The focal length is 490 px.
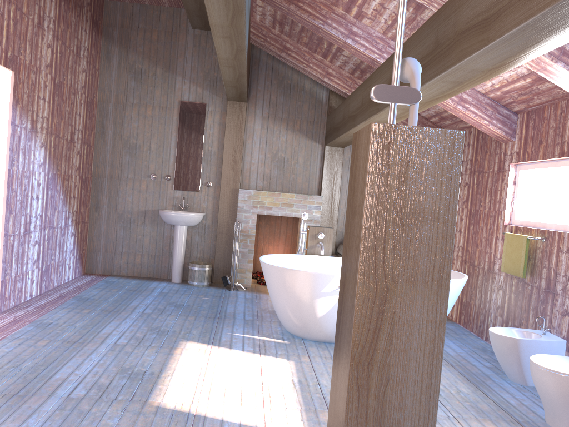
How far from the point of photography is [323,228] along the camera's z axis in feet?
17.5

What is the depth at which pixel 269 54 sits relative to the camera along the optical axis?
6680 millimetres

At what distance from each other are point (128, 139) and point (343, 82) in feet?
9.62

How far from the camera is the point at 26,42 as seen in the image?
4.50m

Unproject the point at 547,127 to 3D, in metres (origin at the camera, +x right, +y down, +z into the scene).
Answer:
(2.20, -0.72, 4.13)

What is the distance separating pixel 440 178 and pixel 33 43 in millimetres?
4582

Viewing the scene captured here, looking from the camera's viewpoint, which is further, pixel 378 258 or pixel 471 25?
pixel 471 25

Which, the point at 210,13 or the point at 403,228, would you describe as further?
the point at 210,13

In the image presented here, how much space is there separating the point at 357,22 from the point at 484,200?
225 cm

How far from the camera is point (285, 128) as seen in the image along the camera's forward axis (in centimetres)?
674

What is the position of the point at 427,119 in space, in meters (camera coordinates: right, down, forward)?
(1.78, -1.17, 6.14)

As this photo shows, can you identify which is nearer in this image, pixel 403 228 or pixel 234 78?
pixel 403 228

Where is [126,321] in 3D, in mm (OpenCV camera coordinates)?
(-1437, 982, 4479)

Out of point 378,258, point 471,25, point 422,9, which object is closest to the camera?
point 378,258

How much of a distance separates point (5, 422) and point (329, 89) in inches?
214

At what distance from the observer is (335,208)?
6.74 m

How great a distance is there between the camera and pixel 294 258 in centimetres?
518

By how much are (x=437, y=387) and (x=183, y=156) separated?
5704 millimetres

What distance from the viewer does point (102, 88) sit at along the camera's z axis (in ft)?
21.5

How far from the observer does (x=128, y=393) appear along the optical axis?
2961mm

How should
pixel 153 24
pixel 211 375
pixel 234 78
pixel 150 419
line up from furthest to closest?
pixel 153 24
pixel 234 78
pixel 211 375
pixel 150 419

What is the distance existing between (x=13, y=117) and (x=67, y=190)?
1.51 metres

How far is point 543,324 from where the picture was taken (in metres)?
3.78
